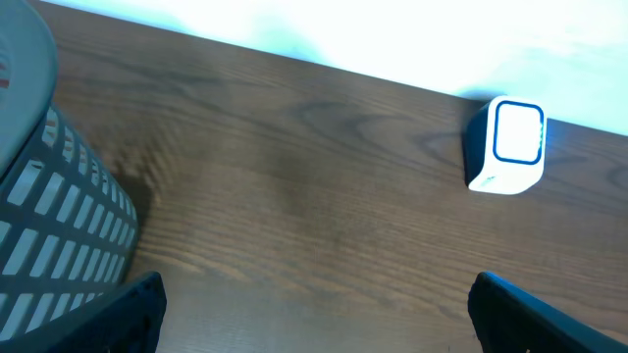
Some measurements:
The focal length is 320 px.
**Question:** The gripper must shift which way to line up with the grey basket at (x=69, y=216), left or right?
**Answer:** Left

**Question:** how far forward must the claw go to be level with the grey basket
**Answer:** 119mm

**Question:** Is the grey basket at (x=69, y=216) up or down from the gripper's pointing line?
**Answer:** Down

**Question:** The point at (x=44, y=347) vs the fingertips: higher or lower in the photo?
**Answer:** Lower

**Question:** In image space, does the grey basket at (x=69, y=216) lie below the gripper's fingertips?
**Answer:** No

